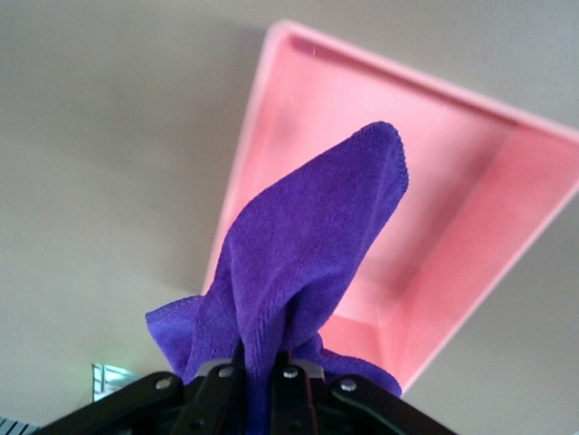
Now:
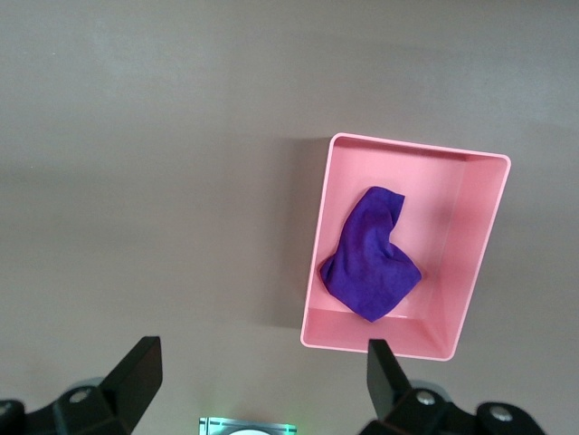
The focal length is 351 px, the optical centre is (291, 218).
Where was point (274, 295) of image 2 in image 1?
[186, 255]
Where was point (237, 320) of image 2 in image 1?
[136, 273]
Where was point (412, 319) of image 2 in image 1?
[366, 324]
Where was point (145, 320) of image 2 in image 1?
[14, 247]
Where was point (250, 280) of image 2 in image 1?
[153, 229]
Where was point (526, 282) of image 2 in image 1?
[534, 314]
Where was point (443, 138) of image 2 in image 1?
[493, 79]
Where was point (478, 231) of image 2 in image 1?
[495, 253]
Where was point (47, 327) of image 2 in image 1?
out of view
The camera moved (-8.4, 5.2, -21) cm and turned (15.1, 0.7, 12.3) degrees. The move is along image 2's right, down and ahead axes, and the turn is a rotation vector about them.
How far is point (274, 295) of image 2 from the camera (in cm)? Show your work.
Match in image 1: (186, 255)
Lens distortion: small
Corrected for the turn = (186, 255) rotated by (-15.1, -0.7, -12.3) degrees = (195, 378)
Shift in y = 378 - 295 = 83 px
Pixels from centre = 378 - 218 = 160 px
Depth = (focal length × move down - pixels from centre × move ahead) / shift = (351 × 5.2 - 160 × (-21)) / 83 = (1825.2 - (-3360)) / 83 = 5185.2 / 83 = 62.5 cm
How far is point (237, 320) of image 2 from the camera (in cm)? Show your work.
Match in image 1: (136, 273)
Lens distortion: small
Corrected for the turn = (136, 273) rotated by (-15.1, -0.7, -12.3) degrees = (143, 411)
Shift in x = 143 - 237 = -94 px
Pixels from centre = 143 - 291 = -148 px
Depth = (focal length × move right - pixels from centre × move ahead) / shift = (351 × (-8.4) - (-148) × (-21)) / (-94) = (-2948.4 - 3108) / (-94) = -6056.4 / (-94) = 64.4 cm
